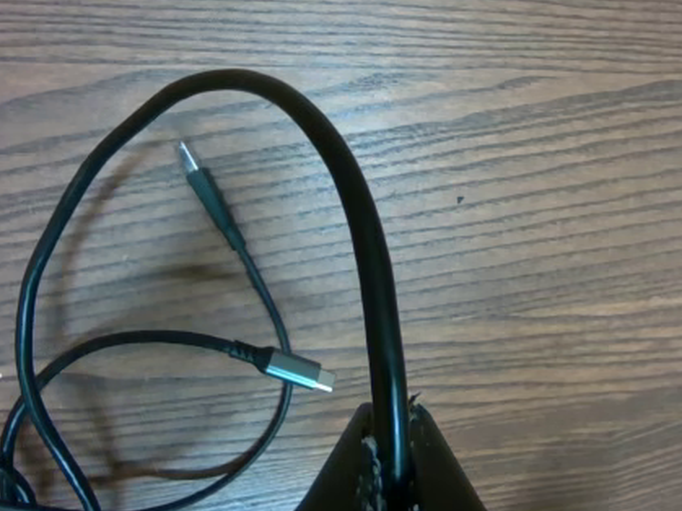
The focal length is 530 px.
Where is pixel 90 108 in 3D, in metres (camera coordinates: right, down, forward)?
(-0.102, -0.061, 0.229)

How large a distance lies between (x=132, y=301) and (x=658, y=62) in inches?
11.38

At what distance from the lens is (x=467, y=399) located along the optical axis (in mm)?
266

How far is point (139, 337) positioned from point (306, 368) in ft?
0.240

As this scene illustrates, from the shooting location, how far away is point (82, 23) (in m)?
0.226

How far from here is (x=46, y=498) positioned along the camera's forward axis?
24.1cm

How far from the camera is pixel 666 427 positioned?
0.286 meters

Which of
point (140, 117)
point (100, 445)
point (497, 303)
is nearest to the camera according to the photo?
point (140, 117)

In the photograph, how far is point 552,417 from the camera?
10.80 inches

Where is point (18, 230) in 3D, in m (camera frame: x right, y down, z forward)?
(-0.130, -0.010, 0.230)

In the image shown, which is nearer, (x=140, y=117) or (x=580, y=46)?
(x=140, y=117)

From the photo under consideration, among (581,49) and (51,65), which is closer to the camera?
(51,65)

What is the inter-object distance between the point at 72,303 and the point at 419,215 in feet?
0.511

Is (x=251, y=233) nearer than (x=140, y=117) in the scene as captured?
No

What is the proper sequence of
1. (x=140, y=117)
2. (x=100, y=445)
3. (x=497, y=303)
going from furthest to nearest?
(x=497, y=303), (x=100, y=445), (x=140, y=117)

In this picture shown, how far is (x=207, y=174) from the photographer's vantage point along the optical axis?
236mm

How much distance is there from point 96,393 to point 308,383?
90 millimetres

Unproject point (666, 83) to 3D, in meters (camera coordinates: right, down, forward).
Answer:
(0.177, -0.094, 0.267)

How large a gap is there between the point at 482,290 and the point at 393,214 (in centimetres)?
6.1

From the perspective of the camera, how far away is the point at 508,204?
0.852ft

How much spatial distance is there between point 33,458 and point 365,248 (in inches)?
8.53

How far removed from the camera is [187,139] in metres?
0.236

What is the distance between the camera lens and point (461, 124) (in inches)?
9.94
